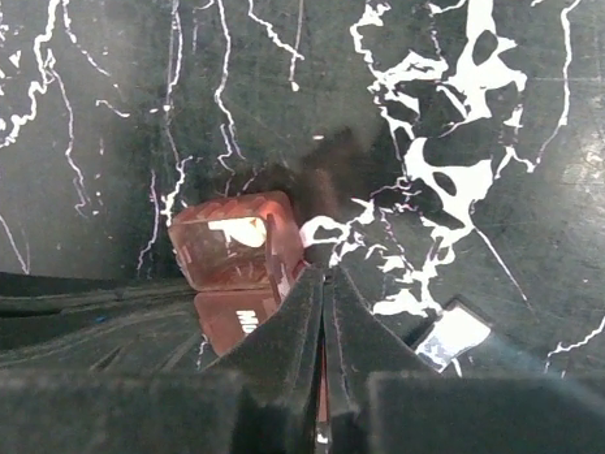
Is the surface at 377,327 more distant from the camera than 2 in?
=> Yes
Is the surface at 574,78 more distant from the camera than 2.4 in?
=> Yes
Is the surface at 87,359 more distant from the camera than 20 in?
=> No
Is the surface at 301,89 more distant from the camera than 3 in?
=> Yes
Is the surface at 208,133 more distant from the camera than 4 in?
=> Yes
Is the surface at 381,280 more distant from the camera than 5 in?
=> Yes
